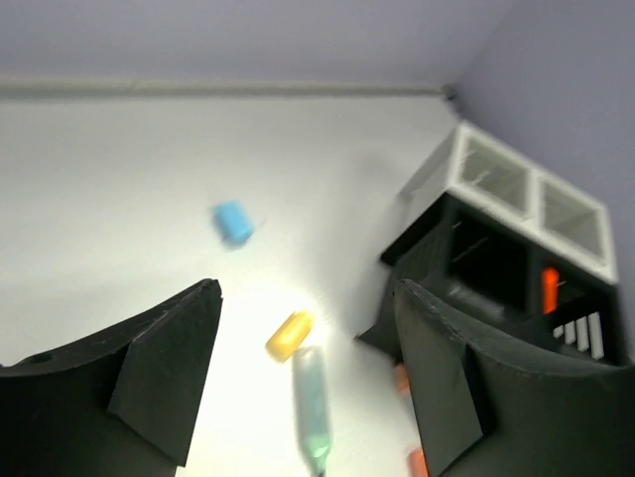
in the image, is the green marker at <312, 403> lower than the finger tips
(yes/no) Yes.
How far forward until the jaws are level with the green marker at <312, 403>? 2.1cm.
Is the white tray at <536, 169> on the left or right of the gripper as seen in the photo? Right.
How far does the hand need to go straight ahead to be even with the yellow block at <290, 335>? 7.0cm.
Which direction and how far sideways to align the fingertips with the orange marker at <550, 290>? Right by 20.3cm.
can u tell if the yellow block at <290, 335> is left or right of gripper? Left.
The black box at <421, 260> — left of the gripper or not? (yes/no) No.
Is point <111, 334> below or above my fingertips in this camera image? Below.
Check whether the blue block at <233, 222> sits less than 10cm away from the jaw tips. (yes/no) No.
